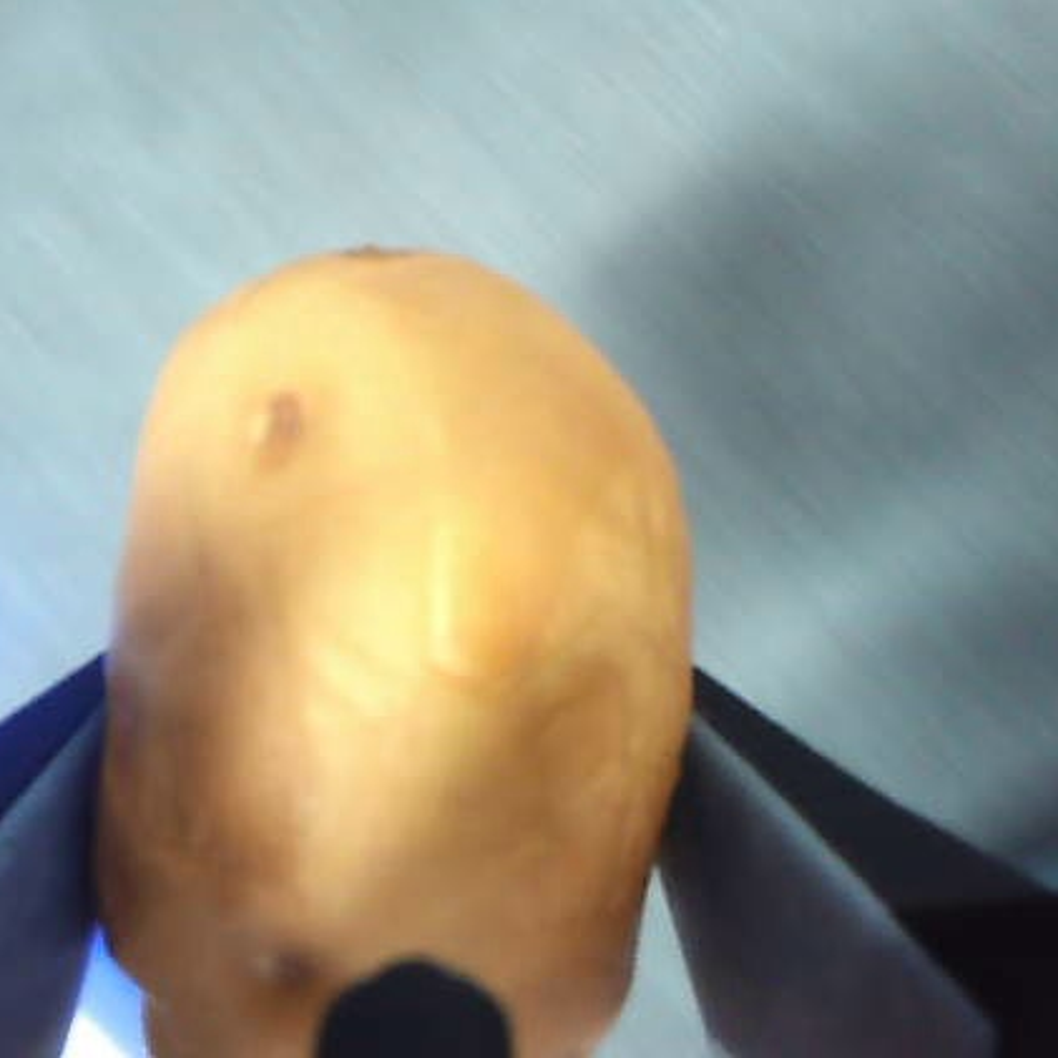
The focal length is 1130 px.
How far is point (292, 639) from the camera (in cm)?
8.7
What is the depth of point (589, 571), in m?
0.090
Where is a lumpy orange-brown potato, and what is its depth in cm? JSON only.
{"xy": [398, 694], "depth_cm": 8.3}
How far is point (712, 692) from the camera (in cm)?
11.8
